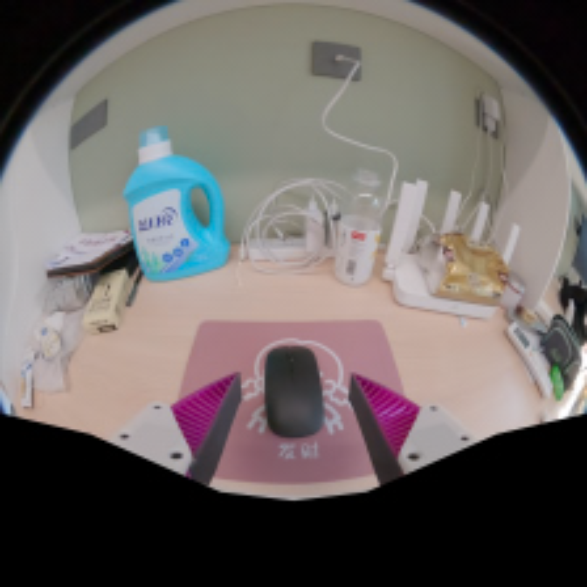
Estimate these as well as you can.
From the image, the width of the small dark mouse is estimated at 5 centimetres.
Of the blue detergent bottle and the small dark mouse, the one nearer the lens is the small dark mouse.
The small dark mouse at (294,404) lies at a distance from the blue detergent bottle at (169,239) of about 32 centimetres.
